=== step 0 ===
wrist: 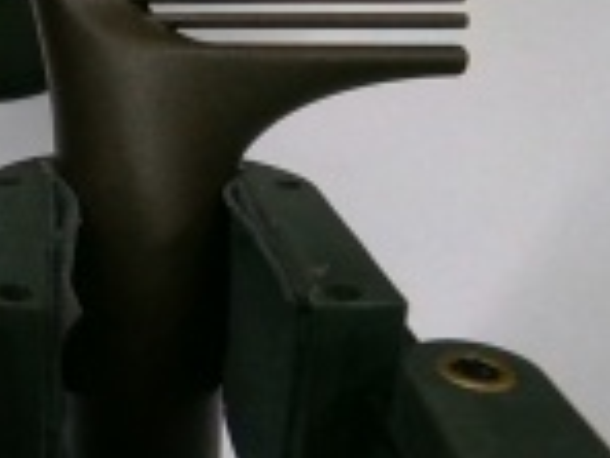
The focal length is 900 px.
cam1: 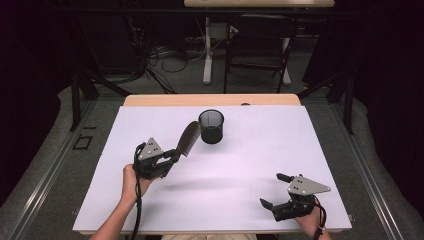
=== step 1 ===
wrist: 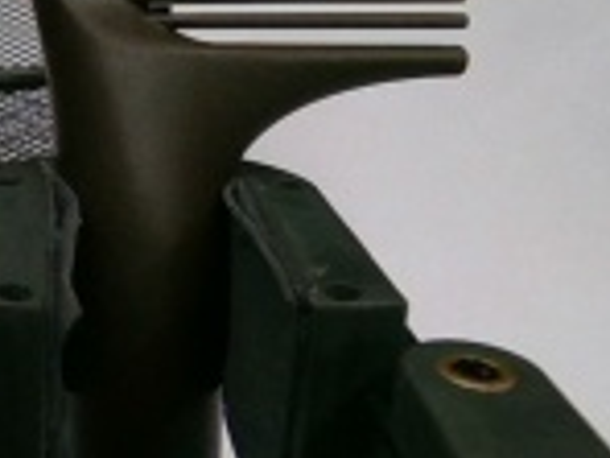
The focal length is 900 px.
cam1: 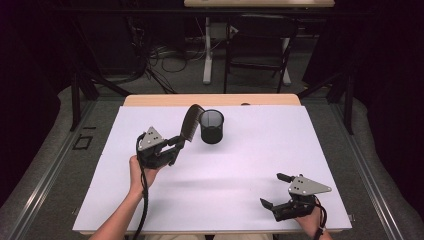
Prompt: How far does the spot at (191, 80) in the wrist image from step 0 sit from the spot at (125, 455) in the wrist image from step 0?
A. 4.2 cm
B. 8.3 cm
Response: A

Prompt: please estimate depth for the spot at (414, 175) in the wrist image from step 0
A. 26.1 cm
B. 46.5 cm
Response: A

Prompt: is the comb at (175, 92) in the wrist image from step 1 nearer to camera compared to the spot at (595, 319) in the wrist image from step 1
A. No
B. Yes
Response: B

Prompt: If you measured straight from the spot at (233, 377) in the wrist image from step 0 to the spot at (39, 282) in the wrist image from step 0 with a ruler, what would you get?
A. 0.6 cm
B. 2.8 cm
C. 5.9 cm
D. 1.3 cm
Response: B

